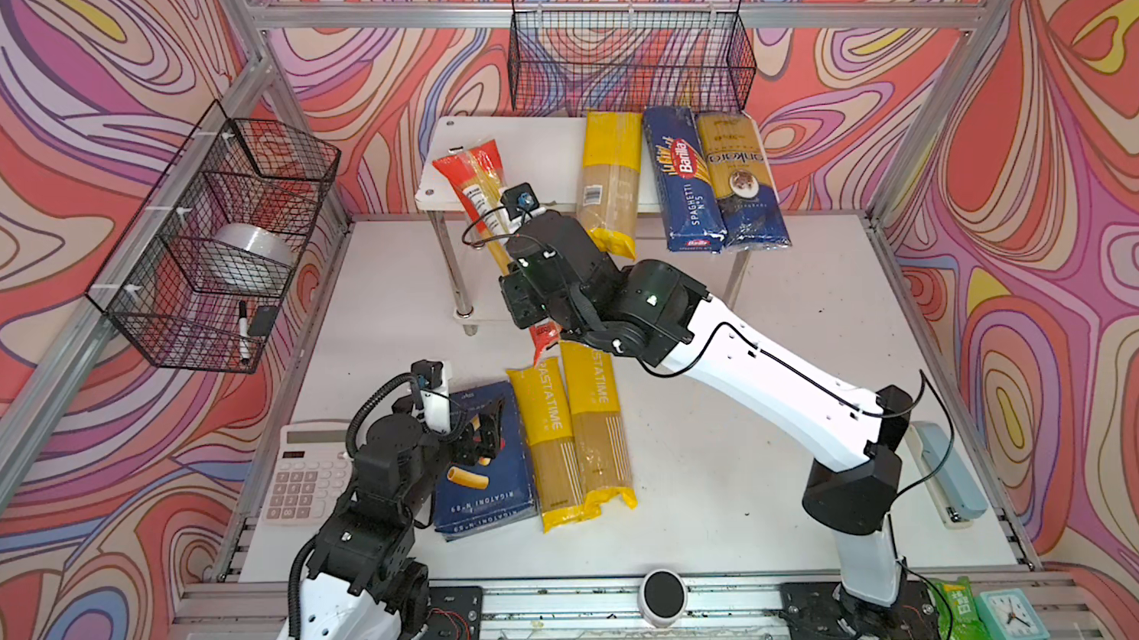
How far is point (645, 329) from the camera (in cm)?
46.5
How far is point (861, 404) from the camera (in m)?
0.471
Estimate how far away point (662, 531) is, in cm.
82.4
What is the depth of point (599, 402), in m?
0.931
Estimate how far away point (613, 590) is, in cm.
78.4
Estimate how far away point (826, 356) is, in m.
1.017
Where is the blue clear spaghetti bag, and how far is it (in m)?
(753, 219), 0.706 m
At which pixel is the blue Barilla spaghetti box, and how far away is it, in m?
(694, 222), 0.691 m
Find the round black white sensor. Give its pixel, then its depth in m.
(663, 592), 0.724 m
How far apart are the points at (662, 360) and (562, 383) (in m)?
0.501
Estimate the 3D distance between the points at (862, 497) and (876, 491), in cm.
2.1
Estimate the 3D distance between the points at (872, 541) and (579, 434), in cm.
45.2
